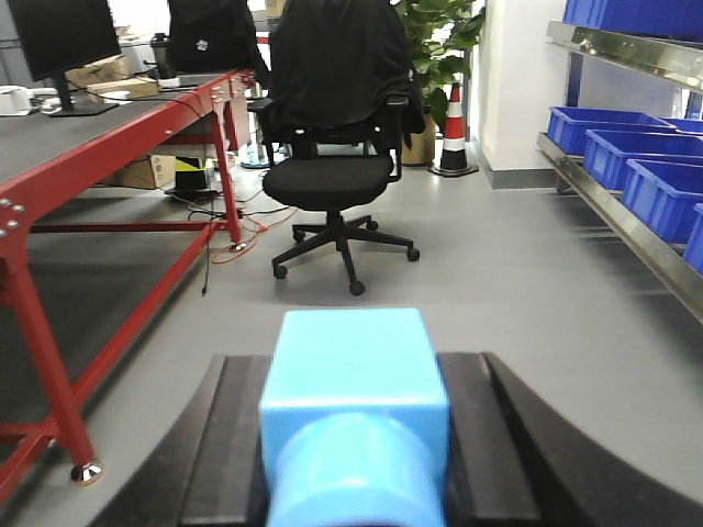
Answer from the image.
(1) how much farther is the spot at [354, 23] compared to the spot at [28, 166]
(in m) Digits only.
Solution: 0.91
(2) how much farther is the spot at [67, 280] compared to the spot at [617, 371]
(in m) Digits only.
Solution: 0.74
(3) how much farther is the spot at [188, 251] compared to the spot at [30, 397]
(in m) Digits only.
Solution: 0.61
(4) I want to know how far the spot at [45, 119] is from the camera. (in m) Digits only.
Solution: 1.83
